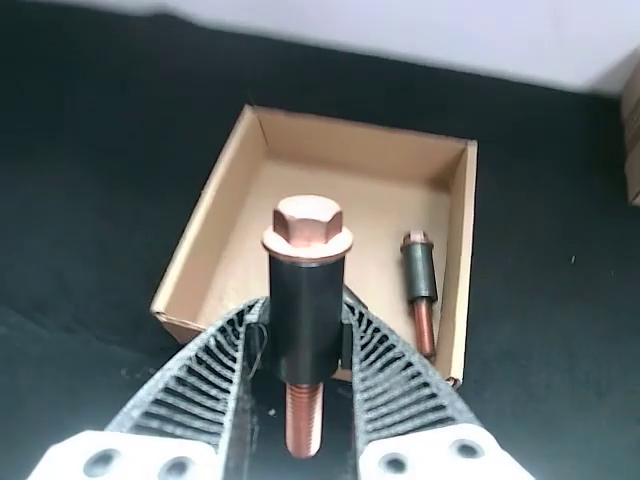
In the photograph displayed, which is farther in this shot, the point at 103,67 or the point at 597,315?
the point at 103,67

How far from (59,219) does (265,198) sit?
14.2 centimetres

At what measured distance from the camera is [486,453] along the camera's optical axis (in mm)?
75

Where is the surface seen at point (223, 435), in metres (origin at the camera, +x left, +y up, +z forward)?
(0.016, -0.036, 0.082)

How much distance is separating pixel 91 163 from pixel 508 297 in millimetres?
306

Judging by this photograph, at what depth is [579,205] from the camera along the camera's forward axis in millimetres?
314

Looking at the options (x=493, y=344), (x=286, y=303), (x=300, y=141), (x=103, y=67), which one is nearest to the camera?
(x=286, y=303)

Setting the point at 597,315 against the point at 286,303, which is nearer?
the point at 286,303

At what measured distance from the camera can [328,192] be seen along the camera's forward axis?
1.041ft

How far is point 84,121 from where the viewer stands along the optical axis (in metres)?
0.363

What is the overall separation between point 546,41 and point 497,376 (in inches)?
10.12

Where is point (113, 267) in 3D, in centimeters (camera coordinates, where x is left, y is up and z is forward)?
(13.0, -2.2, 29.3)

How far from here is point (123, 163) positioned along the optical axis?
0.338m

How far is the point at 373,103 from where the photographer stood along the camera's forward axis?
0.370 meters

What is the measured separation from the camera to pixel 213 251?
0.280 m

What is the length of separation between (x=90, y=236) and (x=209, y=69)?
6.98 inches

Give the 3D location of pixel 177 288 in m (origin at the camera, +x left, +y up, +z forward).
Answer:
(0.073, -0.029, 0.242)

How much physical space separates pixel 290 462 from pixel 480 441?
19.1 cm

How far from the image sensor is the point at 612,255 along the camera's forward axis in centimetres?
29.4

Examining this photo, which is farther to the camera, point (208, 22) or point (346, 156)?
point (208, 22)

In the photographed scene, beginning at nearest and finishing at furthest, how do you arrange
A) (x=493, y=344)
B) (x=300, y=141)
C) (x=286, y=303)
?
(x=286, y=303)
(x=493, y=344)
(x=300, y=141)

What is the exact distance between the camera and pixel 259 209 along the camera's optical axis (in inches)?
12.25

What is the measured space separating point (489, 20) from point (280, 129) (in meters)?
0.185
